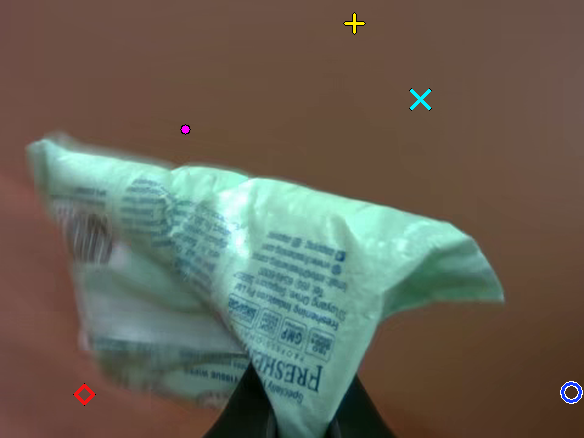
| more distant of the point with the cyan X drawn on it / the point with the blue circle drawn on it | point with the blue circle drawn on it |
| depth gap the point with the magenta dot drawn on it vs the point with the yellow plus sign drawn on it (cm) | 7 |
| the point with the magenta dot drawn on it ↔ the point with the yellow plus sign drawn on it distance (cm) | 21 |
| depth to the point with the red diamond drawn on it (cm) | 32 |
